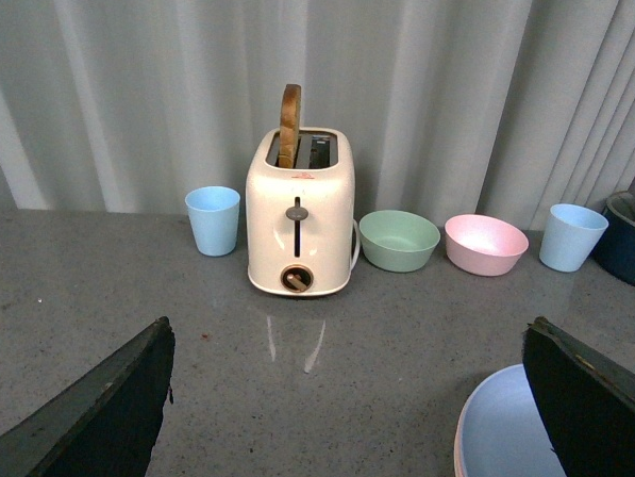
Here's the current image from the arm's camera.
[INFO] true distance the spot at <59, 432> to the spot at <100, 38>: 25.9 inches
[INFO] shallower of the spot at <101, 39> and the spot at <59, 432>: the spot at <59, 432>
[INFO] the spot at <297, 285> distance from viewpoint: 20.2 inches
